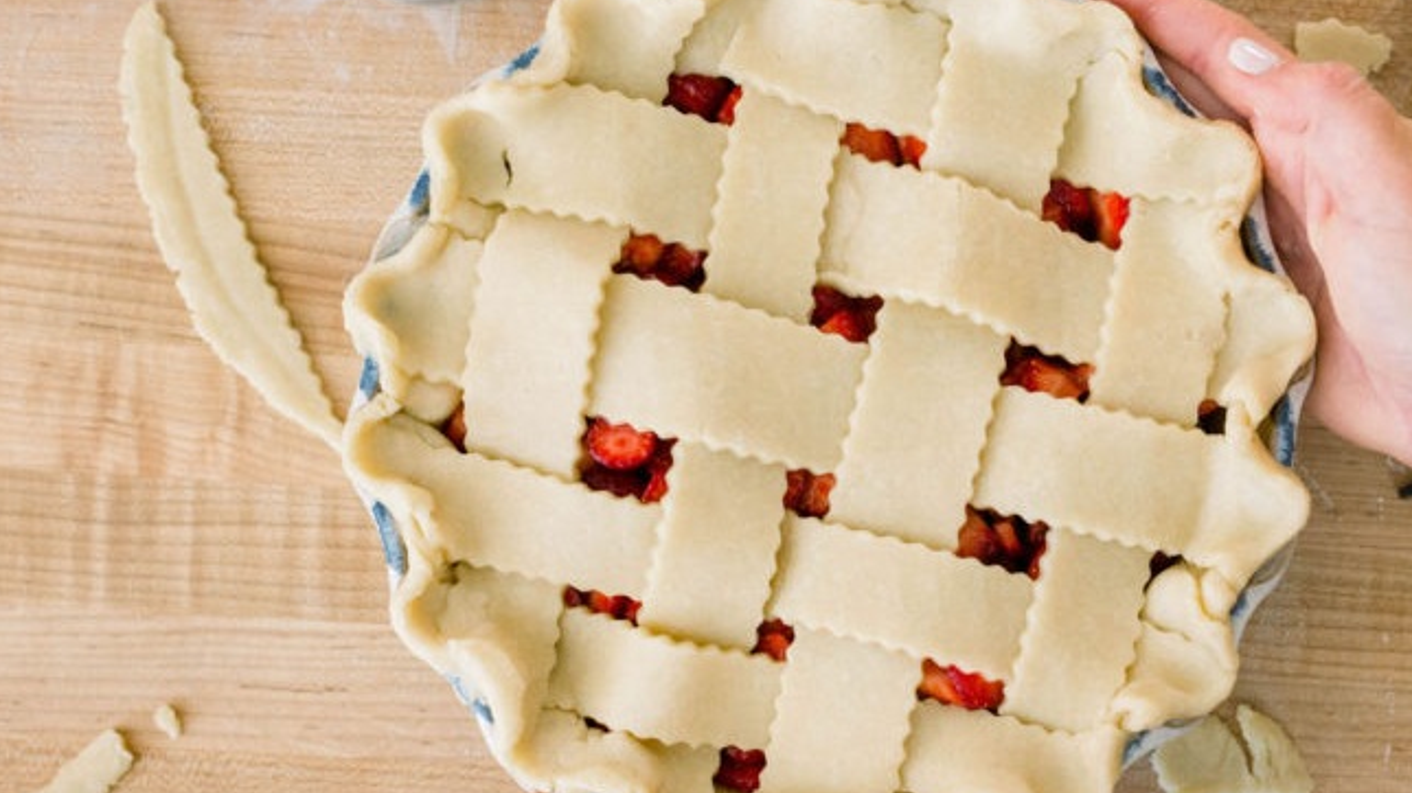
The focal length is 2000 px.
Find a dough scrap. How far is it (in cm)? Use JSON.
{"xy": [209, 235], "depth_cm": 60.8}
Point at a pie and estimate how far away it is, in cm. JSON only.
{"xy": [827, 408], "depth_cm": 53.3}
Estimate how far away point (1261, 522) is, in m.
0.540
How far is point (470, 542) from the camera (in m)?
0.526
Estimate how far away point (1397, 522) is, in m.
0.628
